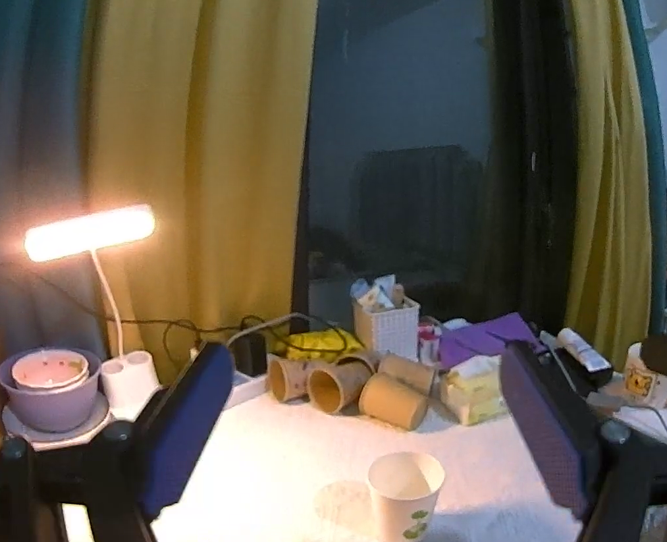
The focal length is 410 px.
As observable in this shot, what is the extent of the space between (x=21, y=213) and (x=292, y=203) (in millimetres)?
438

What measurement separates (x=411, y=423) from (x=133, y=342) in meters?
0.427

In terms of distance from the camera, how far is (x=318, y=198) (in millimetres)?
821

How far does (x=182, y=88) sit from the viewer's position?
550 millimetres

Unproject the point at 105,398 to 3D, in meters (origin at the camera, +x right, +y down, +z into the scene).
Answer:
(-0.344, 0.194, 0.517)

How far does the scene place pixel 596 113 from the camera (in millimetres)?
950

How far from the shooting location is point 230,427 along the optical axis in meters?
0.539

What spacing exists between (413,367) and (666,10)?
7.814 feet

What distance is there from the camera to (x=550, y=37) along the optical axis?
104.7 centimetres

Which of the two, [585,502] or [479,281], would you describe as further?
[479,281]

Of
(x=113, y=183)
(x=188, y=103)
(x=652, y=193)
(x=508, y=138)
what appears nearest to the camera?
(x=113, y=183)

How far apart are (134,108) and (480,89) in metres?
1.059

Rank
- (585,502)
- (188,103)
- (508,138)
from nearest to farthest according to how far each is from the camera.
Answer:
(585,502) → (188,103) → (508,138)

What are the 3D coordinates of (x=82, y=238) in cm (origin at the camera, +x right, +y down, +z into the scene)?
(-27.4, -3.1, 37.8)

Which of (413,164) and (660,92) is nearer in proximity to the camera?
(413,164)

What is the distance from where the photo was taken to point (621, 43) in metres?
0.915

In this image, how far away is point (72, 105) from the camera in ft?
1.364

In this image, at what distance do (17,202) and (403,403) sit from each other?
62.9 centimetres

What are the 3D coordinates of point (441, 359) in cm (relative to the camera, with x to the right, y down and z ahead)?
(19.3, 16.2, 70.1)

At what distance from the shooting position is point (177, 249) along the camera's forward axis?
0.604 metres

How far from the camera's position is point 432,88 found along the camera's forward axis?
3.315ft

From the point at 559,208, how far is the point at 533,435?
122.5cm

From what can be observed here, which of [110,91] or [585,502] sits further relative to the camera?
[110,91]
